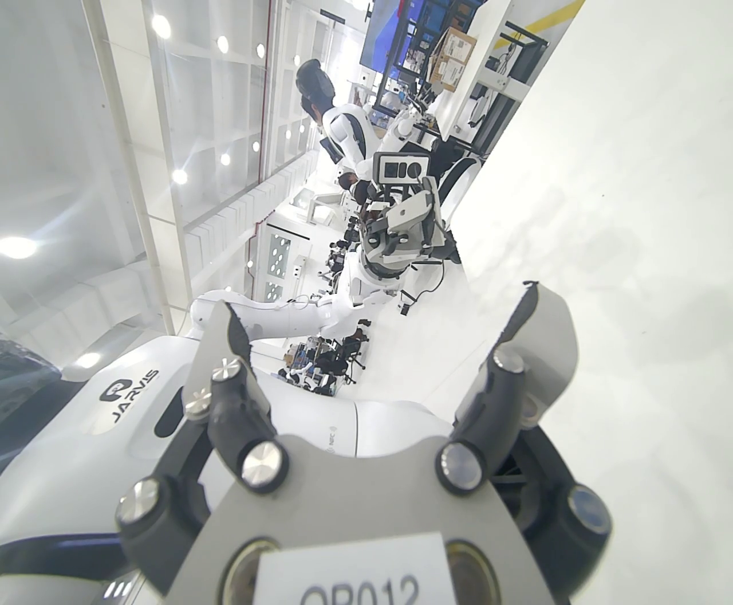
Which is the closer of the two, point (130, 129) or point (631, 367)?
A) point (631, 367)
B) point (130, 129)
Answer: A) point (631, 367)
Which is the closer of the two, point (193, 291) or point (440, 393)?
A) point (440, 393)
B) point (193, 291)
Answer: A) point (440, 393)
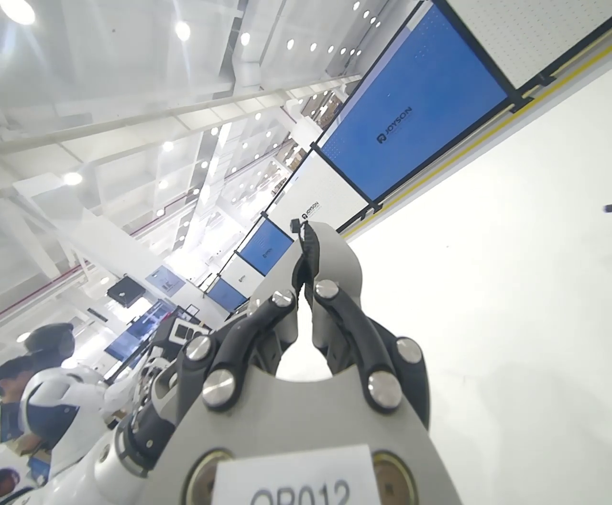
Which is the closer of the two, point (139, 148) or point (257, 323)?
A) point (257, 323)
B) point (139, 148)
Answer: A) point (257, 323)
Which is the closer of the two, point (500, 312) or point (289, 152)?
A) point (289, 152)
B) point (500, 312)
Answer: B) point (500, 312)
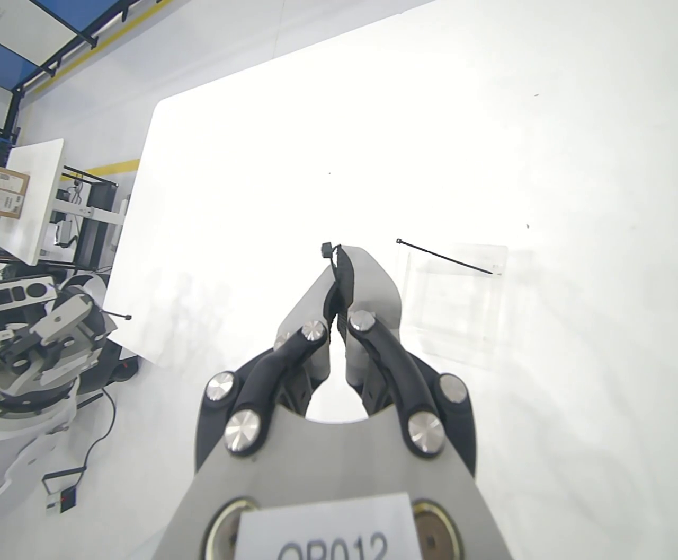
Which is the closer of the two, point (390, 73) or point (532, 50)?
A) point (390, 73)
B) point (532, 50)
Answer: B) point (532, 50)
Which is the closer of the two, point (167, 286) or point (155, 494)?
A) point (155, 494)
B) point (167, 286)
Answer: B) point (167, 286)
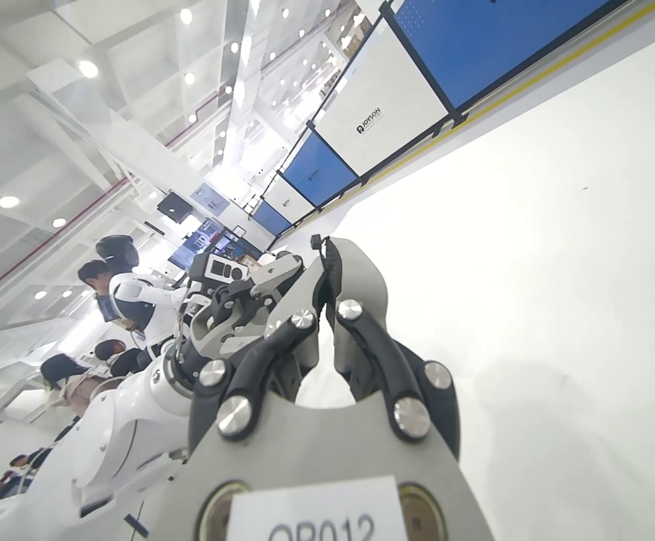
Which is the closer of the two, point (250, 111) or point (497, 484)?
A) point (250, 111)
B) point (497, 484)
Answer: B) point (497, 484)
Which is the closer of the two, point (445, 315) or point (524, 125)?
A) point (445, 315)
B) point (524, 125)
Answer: A) point (445, 315)
